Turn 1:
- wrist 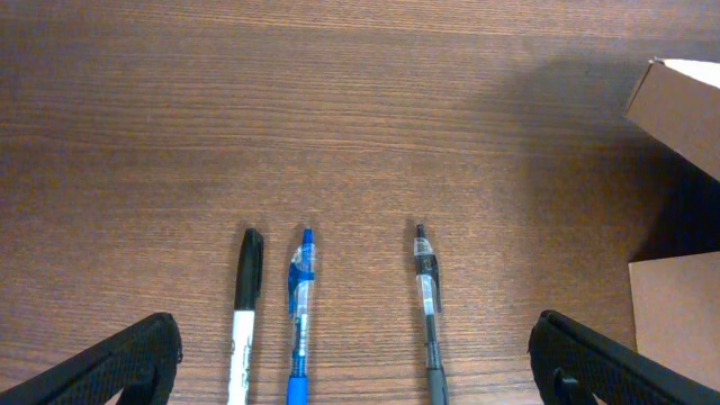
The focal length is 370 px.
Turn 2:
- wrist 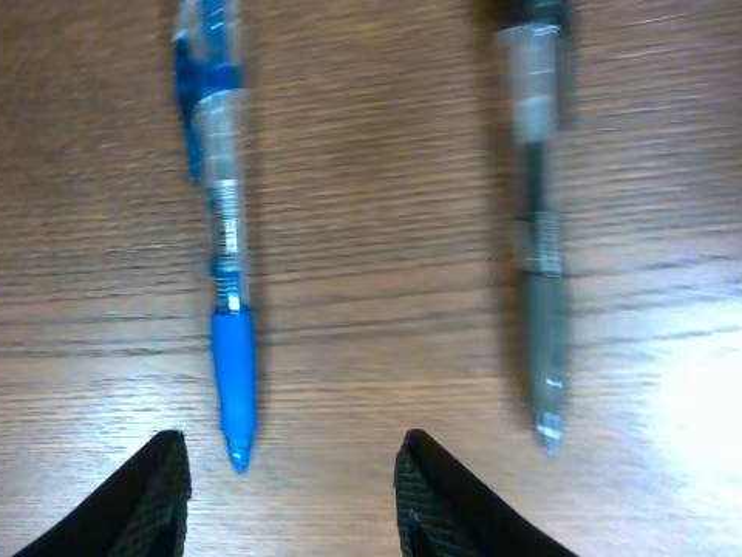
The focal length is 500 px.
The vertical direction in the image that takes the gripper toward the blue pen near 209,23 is up.
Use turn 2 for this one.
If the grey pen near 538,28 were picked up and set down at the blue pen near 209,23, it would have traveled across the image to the left.
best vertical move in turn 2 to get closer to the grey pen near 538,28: up
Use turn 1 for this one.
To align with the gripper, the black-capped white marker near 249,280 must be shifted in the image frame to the right.
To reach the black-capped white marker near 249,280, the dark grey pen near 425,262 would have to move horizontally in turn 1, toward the left.
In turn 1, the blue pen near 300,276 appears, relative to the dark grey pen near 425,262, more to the left.
